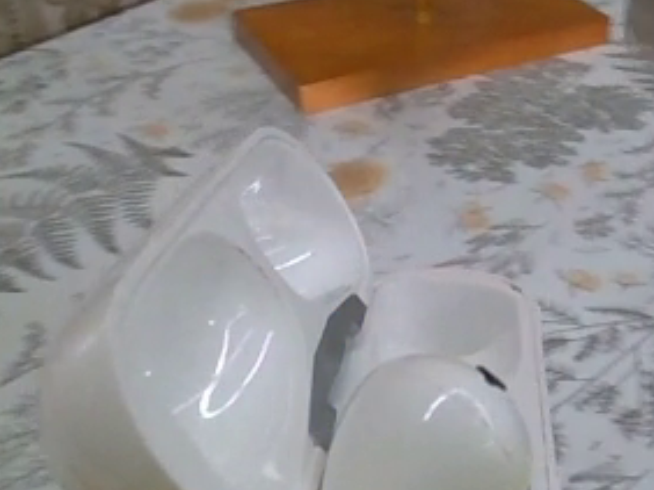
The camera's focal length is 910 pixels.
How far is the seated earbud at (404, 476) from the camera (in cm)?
6.7
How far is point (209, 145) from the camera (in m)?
0.476
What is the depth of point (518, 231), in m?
0.413
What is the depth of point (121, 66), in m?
0.553
